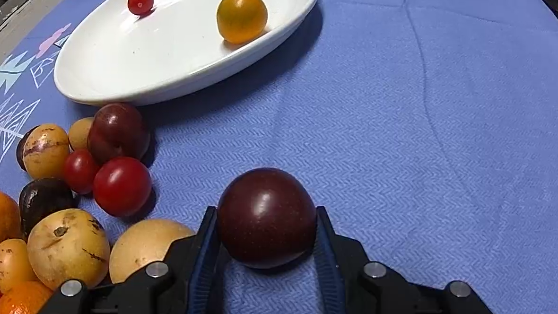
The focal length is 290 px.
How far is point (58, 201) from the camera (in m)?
0.136
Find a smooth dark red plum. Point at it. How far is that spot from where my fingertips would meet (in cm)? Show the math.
Where the fingertips would meet: pixel (267, 223), depth: about 12.9 cm
Smooth dark red plum: pixel (267, 217), depth: about 10.0 cm
Ahead = object depth - fingertip depth = 10.0 - 12.9 = -2.9 cm
Right of the fingertips: about 0.0 cm
Down from the fingertips: about -1.0 cm
Straight-line distance = sqrt(ahead^2 + right^2 + down^2) = sqrt((-2.9)^2 + 0.0^2 + (-1.0)^2) = 3.1 cm
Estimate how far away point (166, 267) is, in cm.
7.7
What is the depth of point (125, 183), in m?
0.133
